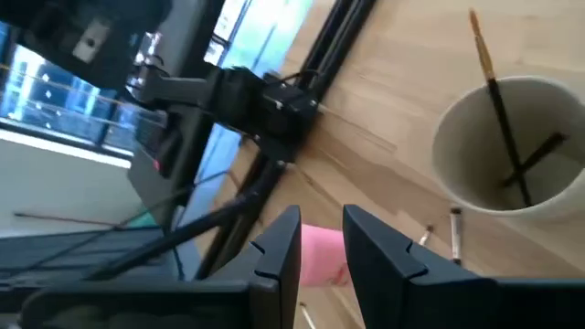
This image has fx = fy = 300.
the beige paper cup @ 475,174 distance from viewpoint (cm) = 21
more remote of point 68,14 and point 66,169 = point 66,169
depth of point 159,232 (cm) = 306
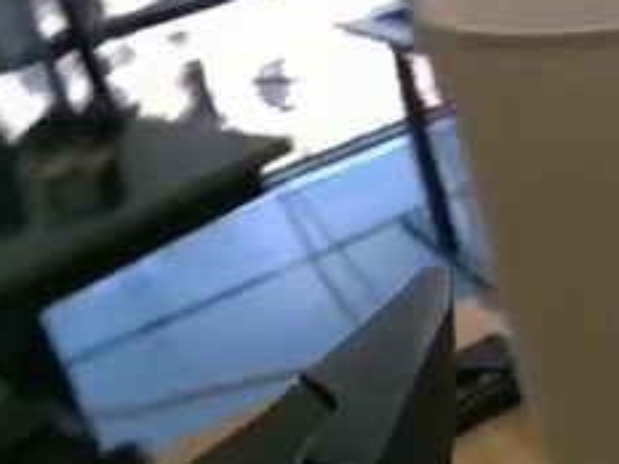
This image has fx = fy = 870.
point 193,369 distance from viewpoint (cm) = 268
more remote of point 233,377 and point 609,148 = point 233,377
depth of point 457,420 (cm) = 72
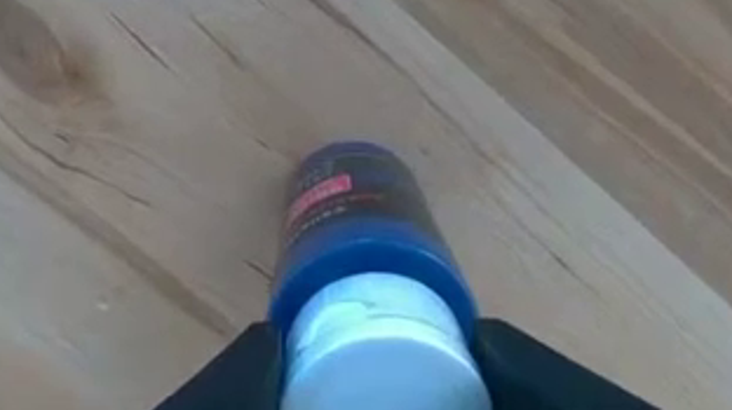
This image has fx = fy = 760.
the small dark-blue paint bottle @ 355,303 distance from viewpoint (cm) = 10
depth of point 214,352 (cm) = 20
